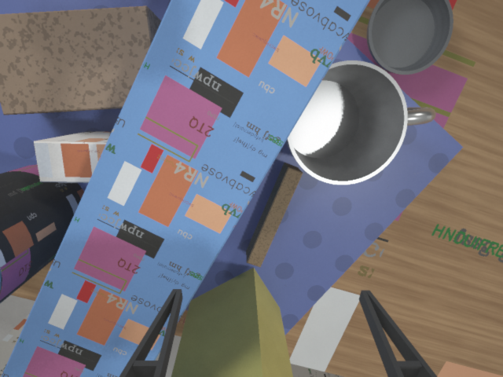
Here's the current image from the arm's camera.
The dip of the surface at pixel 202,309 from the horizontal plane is 90 degrees.
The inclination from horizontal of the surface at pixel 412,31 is 0 degrees.
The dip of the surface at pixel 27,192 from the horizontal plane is 90 degrees.
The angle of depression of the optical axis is 74 degrees.
